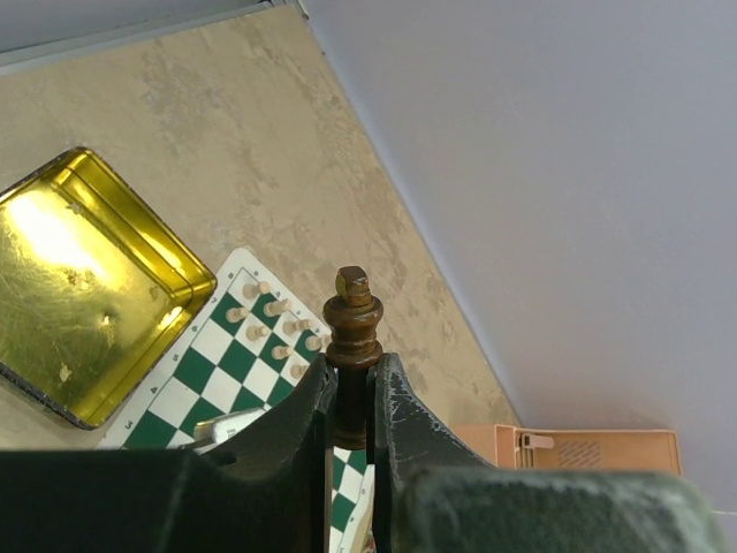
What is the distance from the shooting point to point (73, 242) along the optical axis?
447mm

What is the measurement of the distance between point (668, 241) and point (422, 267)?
378mm

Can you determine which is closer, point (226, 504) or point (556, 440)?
point (226, 504)

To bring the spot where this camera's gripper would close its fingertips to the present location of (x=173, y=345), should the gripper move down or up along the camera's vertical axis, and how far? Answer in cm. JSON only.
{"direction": "down", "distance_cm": 4.2}

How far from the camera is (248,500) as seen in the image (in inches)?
1.79

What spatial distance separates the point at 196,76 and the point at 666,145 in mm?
595

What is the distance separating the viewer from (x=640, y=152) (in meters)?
0.649

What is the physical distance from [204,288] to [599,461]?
2.682 ft

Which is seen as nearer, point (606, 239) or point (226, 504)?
point (226, 504)

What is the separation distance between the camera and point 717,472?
0.866 metres

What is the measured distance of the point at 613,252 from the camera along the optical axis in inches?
29.21

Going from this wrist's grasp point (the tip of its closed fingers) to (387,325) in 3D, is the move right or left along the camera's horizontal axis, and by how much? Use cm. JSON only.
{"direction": "right", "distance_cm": 3.1}

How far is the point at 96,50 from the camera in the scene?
504mm

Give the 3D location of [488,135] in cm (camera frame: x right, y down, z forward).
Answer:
(18.1, -21.2, 73.8)

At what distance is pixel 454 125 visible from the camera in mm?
754

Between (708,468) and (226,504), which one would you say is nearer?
(226,504)

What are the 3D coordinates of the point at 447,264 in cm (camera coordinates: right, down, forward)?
(14.5, -2.2, 89.9)

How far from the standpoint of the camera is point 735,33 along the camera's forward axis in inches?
21.14

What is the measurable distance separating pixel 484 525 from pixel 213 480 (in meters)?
0.023

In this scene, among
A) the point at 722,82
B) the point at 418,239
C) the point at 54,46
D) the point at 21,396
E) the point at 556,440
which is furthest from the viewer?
the point at 556,440

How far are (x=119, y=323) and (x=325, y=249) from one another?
11.56 inches

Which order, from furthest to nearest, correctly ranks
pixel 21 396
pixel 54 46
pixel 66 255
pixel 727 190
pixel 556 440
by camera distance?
pixel 556 440
pixel 727 190
pixel 54 46
pixel 66 255
pixel 21 396

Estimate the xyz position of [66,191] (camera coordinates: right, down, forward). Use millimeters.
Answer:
(-269, -75, 450)

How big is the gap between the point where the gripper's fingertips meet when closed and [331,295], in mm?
531

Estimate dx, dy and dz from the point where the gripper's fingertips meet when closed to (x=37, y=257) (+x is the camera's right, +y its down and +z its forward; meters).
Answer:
(-0.276, -0.042, 0.275)

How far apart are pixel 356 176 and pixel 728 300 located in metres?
0.581

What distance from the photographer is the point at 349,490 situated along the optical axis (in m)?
0.626
